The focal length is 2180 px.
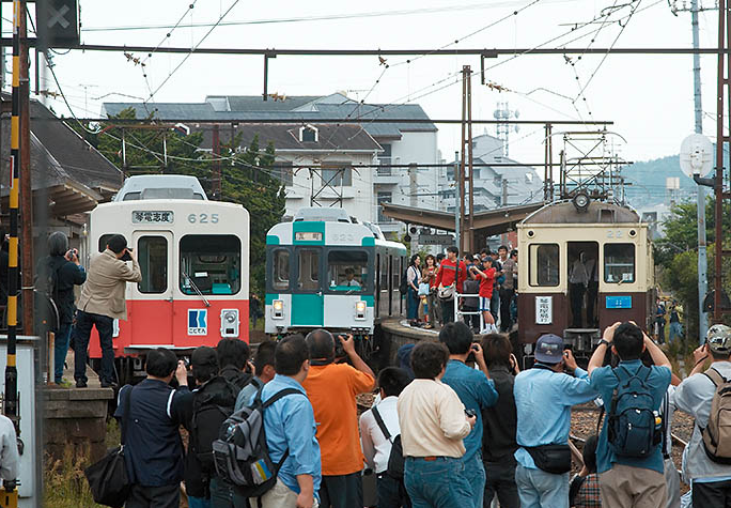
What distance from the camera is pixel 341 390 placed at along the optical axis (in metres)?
13.3

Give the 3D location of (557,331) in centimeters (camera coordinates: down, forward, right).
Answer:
(135, 3821, 337)

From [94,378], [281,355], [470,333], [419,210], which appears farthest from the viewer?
[419,210]

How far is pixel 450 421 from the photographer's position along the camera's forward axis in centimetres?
1201

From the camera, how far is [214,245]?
29.8 metres

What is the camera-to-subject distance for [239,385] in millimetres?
13293

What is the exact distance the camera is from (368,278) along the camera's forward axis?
41.5 metres

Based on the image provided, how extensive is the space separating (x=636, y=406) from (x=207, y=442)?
2.61 metres

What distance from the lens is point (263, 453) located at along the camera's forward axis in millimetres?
11089

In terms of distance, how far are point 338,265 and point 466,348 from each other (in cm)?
2836

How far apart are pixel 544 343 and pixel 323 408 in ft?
4.94

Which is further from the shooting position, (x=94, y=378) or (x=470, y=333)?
(x=94, y=378)

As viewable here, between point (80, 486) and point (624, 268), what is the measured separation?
728 inches

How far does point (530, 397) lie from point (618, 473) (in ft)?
3.21

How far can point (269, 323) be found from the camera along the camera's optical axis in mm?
41320

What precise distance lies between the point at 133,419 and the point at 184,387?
1.48 feet

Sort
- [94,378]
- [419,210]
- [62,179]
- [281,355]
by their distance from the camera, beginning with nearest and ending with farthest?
1. [281,355]
2. [94,378]
3. [62,179]
4. [419,210]

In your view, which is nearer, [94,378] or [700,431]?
[700,431]

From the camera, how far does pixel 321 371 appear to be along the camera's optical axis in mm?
13330

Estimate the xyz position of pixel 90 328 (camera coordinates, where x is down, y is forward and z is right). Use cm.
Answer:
(83, 2426, -307)

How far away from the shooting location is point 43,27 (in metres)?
11.7

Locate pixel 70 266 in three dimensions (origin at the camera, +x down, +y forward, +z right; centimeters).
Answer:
(14, 2343, -318)

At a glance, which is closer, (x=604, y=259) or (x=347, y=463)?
(x=347, y=463)
